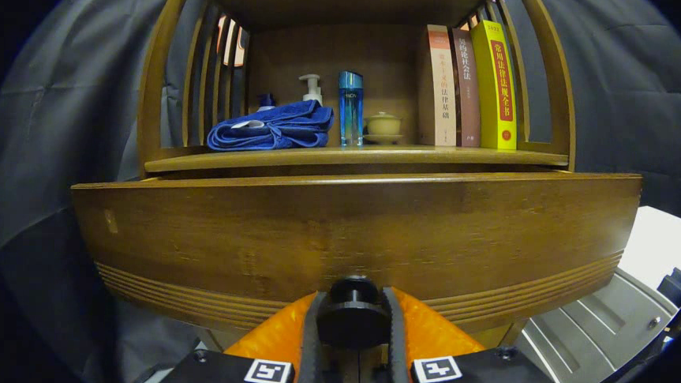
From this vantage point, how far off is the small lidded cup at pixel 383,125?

roughly 51.2 cm

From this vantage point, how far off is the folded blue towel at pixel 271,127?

roughly 34.4 cm

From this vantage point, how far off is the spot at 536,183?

roughly 13.2 cm

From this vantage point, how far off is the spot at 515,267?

roughly 14.4 cm

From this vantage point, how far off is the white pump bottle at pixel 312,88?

roughly 55.3 cm

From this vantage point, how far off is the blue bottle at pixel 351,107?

roughly 53.8 cm

